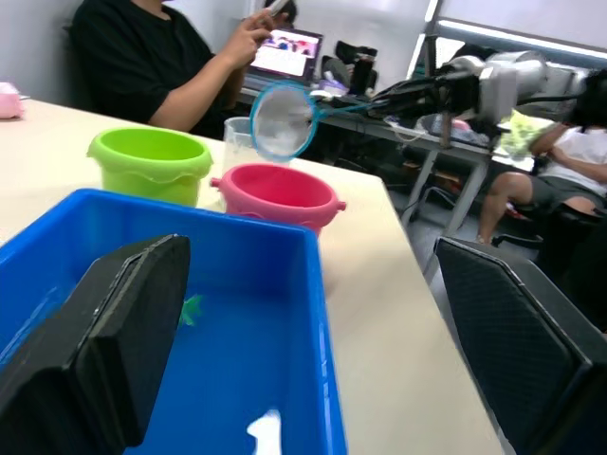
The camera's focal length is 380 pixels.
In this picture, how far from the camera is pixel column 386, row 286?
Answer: About 42.1 cm from the camera.
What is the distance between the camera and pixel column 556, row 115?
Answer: Close to 42.7 cm.
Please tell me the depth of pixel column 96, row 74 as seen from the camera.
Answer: That's 84.6 cm.
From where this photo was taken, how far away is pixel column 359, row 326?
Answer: That's 34.9 cm.
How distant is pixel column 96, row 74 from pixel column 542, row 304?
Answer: Close to 100.3 cm.
